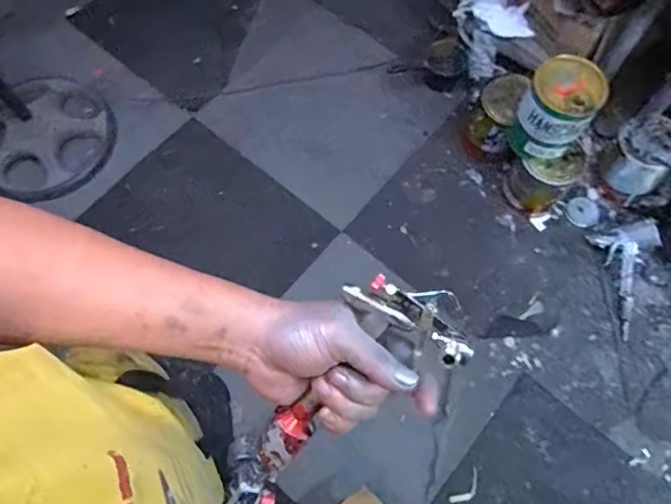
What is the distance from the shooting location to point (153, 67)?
176.9 cm

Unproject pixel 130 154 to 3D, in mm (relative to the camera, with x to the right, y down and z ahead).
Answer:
(-620, -295, 1606)

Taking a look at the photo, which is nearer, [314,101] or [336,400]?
[336,400]

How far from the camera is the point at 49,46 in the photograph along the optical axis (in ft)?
5.824

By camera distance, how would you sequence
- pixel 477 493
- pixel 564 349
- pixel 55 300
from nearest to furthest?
pixel 55 300
pixel 477 493
pixel 564 349

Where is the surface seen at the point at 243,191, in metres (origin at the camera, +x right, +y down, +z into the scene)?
(-0.273, -0.180, 1.583)

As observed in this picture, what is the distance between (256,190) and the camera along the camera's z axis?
5.172 feet

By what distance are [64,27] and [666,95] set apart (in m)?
1.872

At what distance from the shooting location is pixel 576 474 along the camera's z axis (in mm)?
1288

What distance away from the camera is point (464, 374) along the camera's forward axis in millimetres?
1349

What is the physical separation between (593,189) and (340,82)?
2.743 ft

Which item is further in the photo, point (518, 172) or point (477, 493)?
point (518, 172)

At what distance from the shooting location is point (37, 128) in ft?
5.262

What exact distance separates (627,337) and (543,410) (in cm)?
30.1

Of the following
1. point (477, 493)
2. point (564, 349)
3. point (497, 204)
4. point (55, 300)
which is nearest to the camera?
point (55, 300)

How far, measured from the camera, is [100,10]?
6.015 ft

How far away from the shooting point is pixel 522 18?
155.3 cm

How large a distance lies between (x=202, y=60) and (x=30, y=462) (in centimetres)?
172.9

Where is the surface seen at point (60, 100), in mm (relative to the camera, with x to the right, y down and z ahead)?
(-858, -473, 1657)

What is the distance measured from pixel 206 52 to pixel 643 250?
4.821 feet

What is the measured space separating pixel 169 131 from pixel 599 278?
4.331 feet

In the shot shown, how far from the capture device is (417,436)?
1.295 meters

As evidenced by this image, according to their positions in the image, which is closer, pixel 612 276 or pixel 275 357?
pixel 275 357
